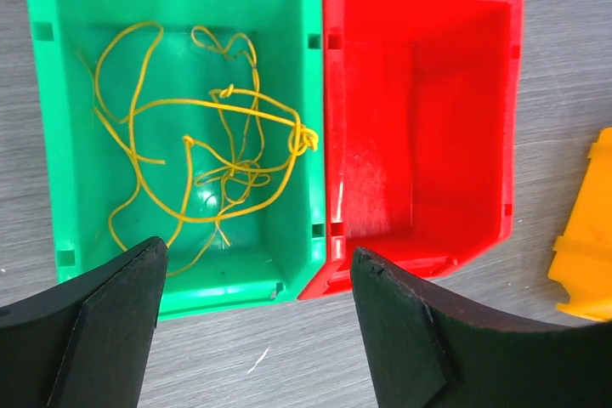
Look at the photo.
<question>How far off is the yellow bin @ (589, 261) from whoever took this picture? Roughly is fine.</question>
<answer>Roughly 303mm</answer>
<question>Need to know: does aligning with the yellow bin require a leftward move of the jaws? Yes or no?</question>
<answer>No</answer>
